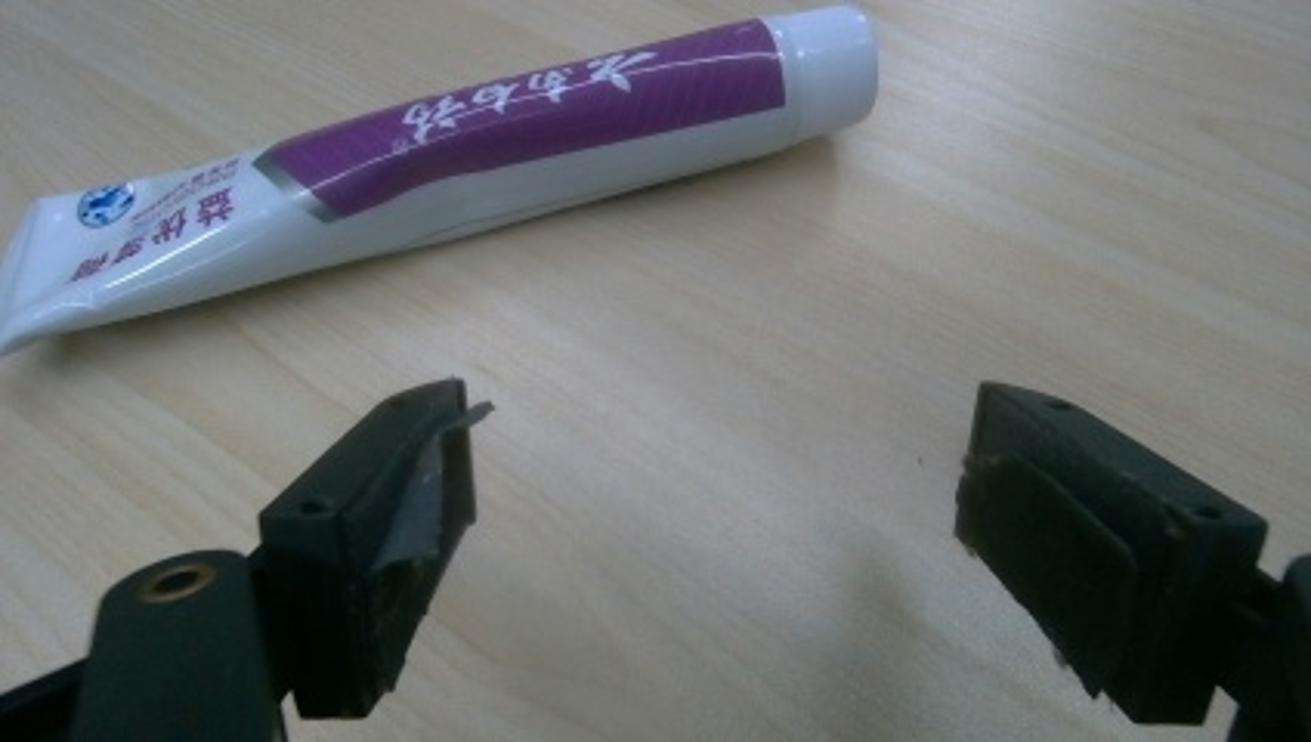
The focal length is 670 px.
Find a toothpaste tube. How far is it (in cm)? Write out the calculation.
Pixel: (493, 153)
Edge pixels: (414, 103), (448, 235)
Apparent size = sqrt((448 - 414)**2 + (235 - 103)**2) = 136 px
Actual size ~ 2.8 cm
Depth = focal length * actual size / apparent size = 670 * 2.8 / 136 = 13.8 cm
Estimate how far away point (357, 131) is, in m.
0.141
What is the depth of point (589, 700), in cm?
11.7
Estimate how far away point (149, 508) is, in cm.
13.5
